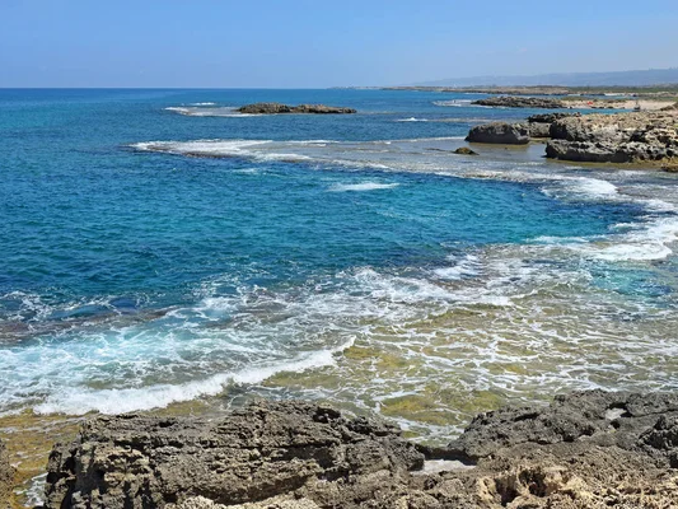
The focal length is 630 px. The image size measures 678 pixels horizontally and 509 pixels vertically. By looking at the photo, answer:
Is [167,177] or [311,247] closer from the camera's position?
[311,247]

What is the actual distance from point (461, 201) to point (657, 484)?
82.7 feet

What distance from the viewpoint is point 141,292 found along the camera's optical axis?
1759 centimetres

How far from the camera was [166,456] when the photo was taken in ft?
23.5

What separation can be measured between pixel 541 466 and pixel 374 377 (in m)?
5.85

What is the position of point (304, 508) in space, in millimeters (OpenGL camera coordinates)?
(-339, -2510, -6236)

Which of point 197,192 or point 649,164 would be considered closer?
point 197,192

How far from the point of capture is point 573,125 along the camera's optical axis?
5153 cm

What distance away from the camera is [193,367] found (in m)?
12.9

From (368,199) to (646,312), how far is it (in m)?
17.5

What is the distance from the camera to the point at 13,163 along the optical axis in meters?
42.9

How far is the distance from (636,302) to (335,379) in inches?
355

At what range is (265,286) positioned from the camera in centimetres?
1810

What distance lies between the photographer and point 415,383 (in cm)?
1207

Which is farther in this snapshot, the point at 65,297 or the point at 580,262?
the point at 580,262

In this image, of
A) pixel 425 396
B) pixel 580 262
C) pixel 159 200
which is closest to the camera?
pixel 425 396

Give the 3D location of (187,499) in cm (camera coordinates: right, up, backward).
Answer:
(-152, -247, -637)

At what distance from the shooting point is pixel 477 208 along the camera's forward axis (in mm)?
29607

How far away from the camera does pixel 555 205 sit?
3027cm

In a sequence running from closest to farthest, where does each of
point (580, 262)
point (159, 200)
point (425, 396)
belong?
point (425, 396), point (580, 262), point (159, 200)

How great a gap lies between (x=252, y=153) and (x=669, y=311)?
38.2m

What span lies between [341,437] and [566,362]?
7.13 m

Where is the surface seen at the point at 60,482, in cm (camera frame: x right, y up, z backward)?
(-339, -278, -771)
